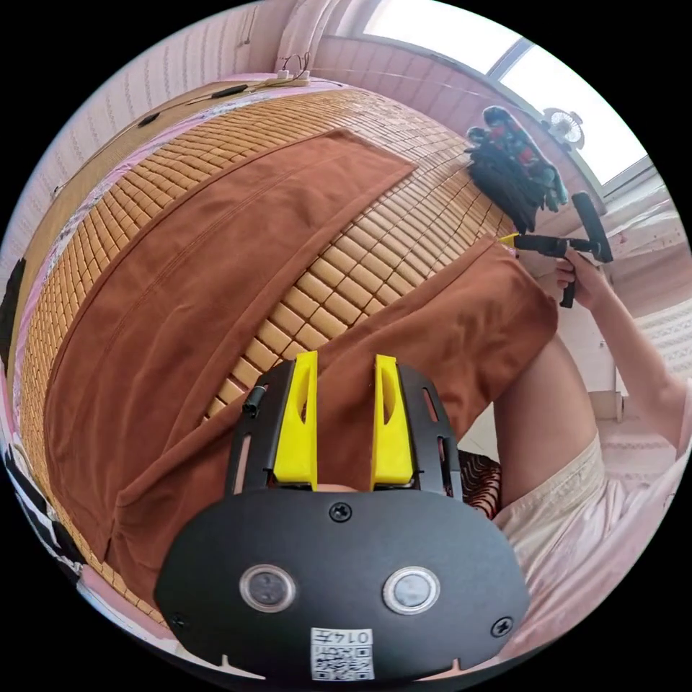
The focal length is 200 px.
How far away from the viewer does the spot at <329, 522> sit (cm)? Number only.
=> 4.4
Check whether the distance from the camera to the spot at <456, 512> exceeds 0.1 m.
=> No
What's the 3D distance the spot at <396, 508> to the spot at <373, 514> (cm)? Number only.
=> 0.7
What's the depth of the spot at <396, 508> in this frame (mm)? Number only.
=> 47
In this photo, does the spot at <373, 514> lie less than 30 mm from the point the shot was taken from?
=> No
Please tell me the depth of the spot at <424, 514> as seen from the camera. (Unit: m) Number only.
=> 0.045
